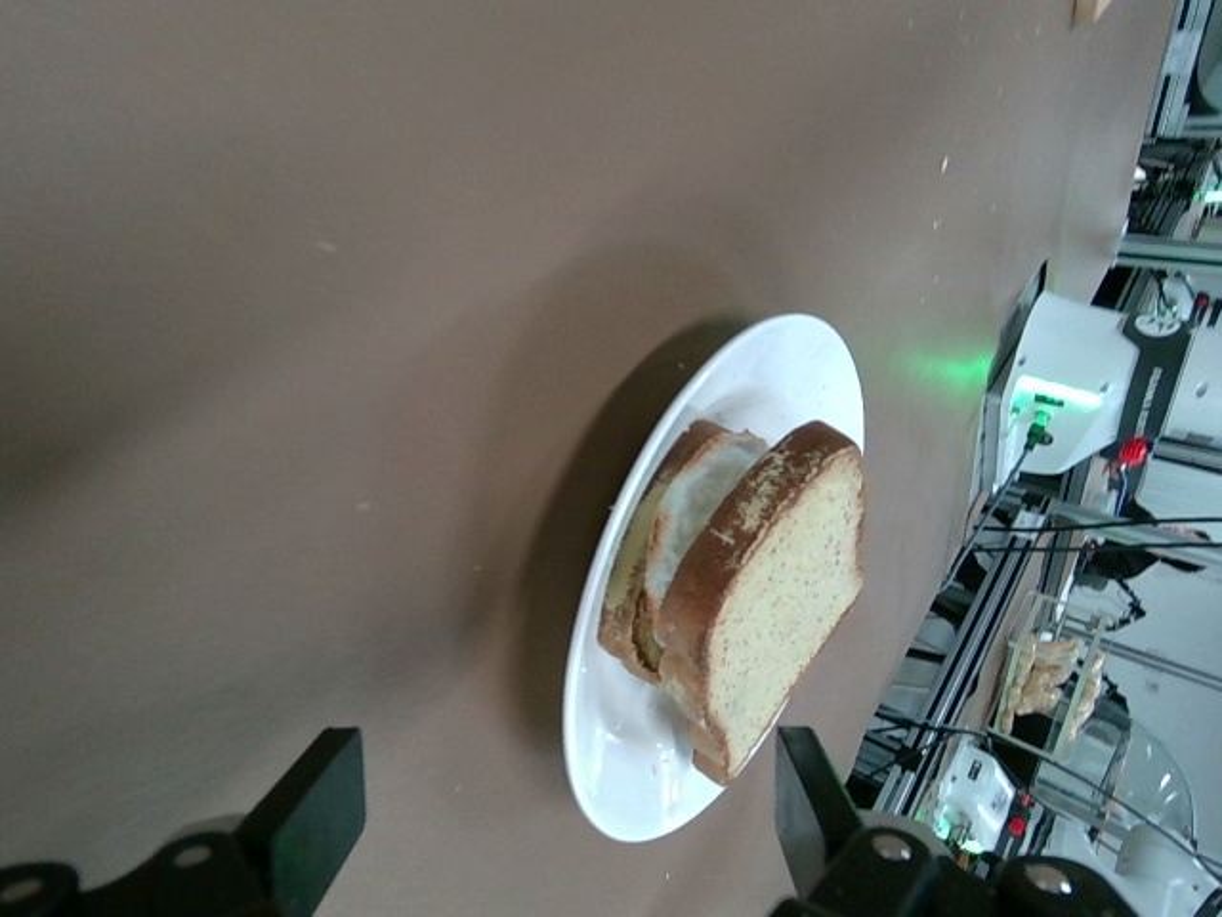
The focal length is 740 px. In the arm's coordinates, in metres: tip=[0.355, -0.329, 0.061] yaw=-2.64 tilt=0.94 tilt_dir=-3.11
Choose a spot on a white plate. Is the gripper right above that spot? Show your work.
White plate: pixel (787, 373)
Going straight down, the gripper lands at: (390, 628)
Offset right in the image: about 0.185 m
Offset up in the image: about 0.025 m
Image right, in the arm's axes = (cos(yaw), sin(yaw)) = (cos(-2.64), sin(-2.64)) = (-0.877, -0.481)
Image up, in the arm's axes = (-sin(yaw), cos(yaw)) = (0.481, -0.877)
Move = offset right * image right + offset up * image up = 0.185 * (-0.877, -0.481) + 0.025 * (0.481, -0.877) = (-0.150, -0.111) m
Goal = tip + move = (0.355, -0.329) + (-0.150, -0.111) = (0.205, -0.440) m
Length of the move = sqrt((-0.150)^2 + (-0.111)^2) = 0.187 m
Lined up (within 0.02 m)? 0.187 >= 0.02, so no
